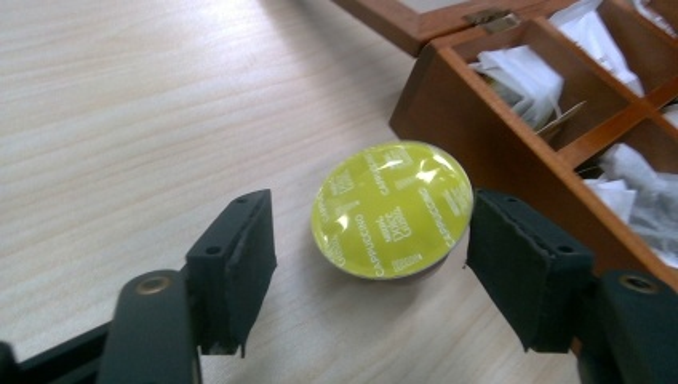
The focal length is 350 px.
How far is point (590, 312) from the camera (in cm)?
6.5
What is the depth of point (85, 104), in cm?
14.9
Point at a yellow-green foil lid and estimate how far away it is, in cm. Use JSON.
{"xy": [410, 228], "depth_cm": 8.9}
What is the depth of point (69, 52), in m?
0.161
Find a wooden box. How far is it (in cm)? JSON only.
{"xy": [450, 114], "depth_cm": 13.8}
